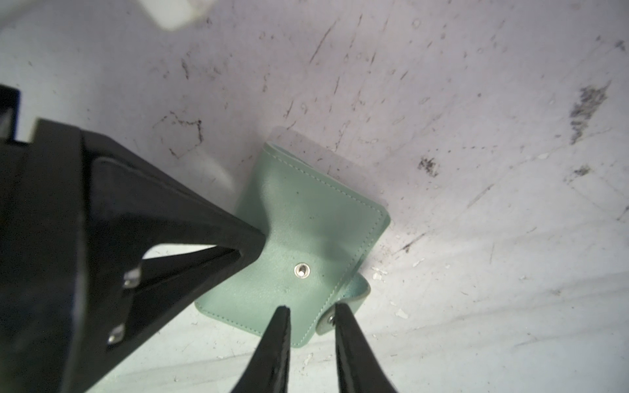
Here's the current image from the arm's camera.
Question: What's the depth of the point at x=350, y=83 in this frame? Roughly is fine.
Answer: 111 mm from the camera.

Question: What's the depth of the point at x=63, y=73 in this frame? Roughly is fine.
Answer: 108 mm from the camera.

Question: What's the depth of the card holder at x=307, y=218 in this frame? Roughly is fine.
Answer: 120 mm from the camera.

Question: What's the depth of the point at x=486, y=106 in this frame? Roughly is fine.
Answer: 115 mm from the camera.

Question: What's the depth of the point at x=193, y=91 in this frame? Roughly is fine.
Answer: 111 mm from the camera.

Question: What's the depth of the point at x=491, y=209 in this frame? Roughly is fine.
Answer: 132 mm from the camera.

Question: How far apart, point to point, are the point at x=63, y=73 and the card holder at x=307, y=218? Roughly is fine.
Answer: About 138 mm apart.

